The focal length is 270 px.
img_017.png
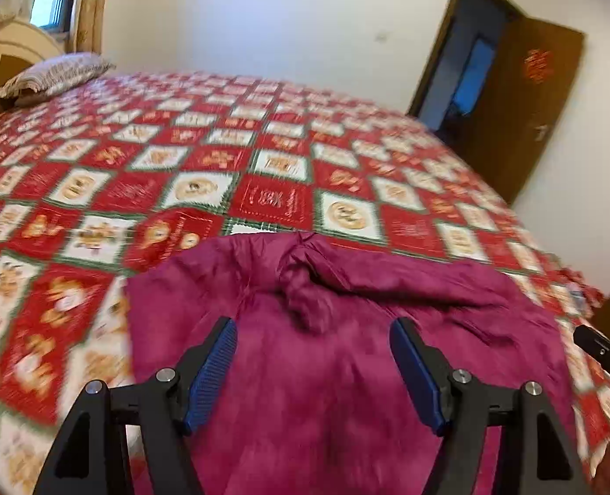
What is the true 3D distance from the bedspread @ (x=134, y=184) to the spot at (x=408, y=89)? That's roughly 88.6 inches.
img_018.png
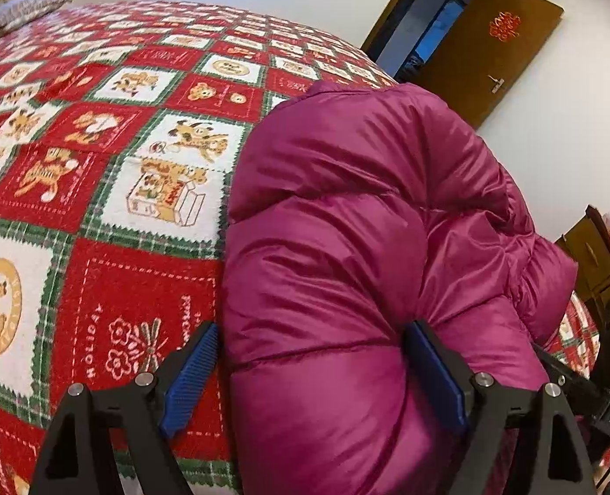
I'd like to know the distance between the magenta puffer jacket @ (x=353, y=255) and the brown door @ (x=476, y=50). It's about 105.4 inches.
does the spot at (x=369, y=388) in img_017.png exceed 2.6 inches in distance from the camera Yes
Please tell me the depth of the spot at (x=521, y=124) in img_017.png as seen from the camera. Close to 60.5 inches.
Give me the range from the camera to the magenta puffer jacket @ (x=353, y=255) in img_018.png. Around 3.8 inches.
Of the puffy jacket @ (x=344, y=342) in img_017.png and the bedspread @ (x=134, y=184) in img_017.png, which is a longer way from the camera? That would be the bedspread.
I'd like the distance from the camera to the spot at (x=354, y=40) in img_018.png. Looks like 67.5 inches.
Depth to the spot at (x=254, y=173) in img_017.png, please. Roughly 14.1 inches.
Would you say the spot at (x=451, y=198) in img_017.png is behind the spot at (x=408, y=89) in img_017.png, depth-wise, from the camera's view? No
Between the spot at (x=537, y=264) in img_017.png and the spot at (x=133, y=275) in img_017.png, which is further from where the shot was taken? Farther: the spot at (x=537, y=264) in img_017.png
